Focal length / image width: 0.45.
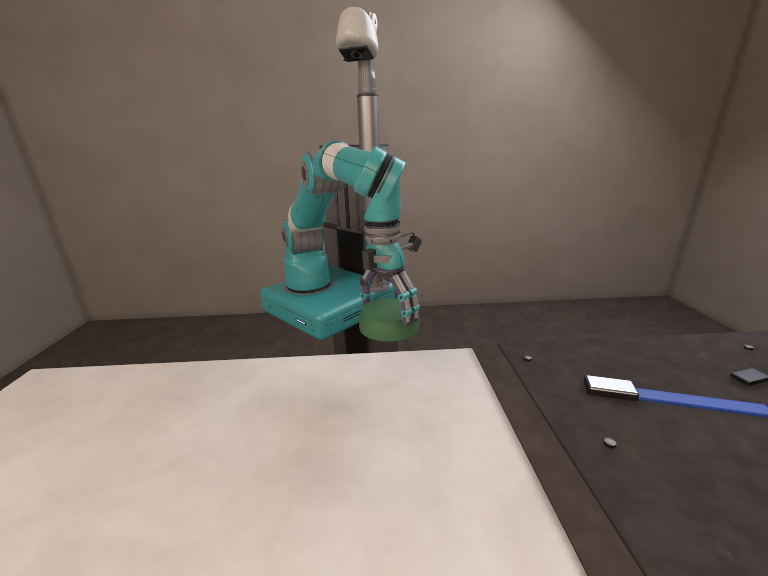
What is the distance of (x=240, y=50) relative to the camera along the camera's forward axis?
2.079 meters

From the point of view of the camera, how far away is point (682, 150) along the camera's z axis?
2409 millimetres

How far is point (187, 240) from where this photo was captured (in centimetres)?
248.4

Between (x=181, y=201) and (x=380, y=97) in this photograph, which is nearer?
(x=380, y=97)

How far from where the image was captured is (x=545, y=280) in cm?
272.6

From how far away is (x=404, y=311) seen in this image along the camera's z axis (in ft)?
1.969

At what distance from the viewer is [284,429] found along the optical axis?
605 mm

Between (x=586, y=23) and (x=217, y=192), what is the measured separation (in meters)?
2.459

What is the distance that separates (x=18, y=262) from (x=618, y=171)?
3825mm

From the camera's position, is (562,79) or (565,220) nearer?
(562,79)

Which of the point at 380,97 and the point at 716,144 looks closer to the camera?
the point at 380,97

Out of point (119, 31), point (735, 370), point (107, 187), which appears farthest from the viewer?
point (107, 187)

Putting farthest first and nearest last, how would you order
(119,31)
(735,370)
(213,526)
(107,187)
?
(107,187) > (119,31) > (735,370) > (213,526)

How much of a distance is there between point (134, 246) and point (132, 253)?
0.184 feet

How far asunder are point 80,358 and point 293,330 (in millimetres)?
1267

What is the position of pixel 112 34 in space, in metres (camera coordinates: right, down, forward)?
(-1.515, -1.414, 2.023)

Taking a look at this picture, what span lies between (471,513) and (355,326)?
0.872 metres

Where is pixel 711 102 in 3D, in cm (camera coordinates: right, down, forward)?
(208.2, -117.9, 230.4)

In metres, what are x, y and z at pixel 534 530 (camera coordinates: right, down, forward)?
(0.183, 0.295, 0.441)

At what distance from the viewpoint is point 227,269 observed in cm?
257.7

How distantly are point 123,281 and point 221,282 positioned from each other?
68.0cm

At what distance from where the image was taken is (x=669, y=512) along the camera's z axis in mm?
449

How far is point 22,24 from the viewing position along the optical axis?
6.517ft
